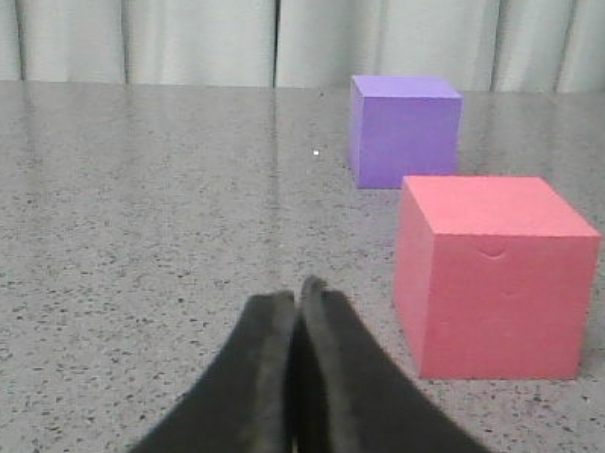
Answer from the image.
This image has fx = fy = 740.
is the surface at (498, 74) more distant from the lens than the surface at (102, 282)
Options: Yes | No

Yes

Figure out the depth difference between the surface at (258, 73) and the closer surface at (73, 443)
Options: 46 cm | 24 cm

46 cm

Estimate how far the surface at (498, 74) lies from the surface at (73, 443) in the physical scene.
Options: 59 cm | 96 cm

59 cm

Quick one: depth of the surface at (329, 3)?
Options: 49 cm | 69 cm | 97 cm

69 cm

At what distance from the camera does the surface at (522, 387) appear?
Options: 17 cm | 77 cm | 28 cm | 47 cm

28 cm

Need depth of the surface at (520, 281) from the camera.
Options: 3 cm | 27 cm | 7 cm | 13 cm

27 cm

